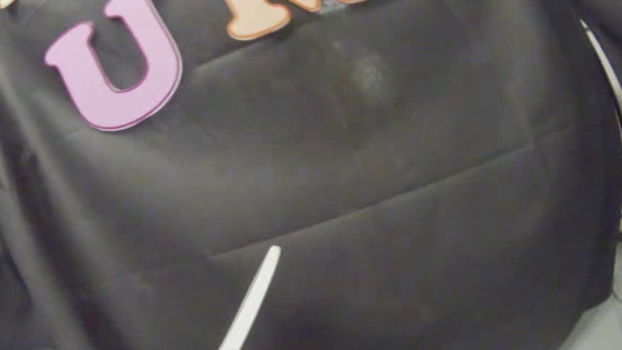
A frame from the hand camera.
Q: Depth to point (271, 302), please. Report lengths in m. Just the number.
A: 0.53
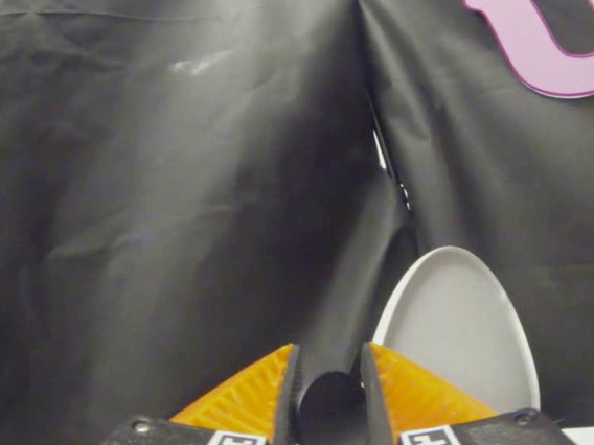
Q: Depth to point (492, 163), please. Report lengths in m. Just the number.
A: 0.47
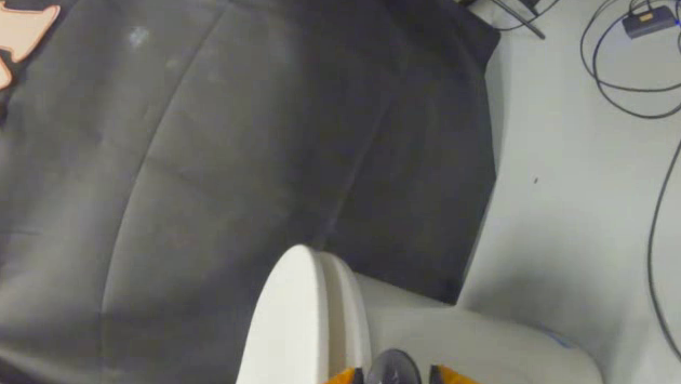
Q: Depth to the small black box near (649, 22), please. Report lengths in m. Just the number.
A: 0.25
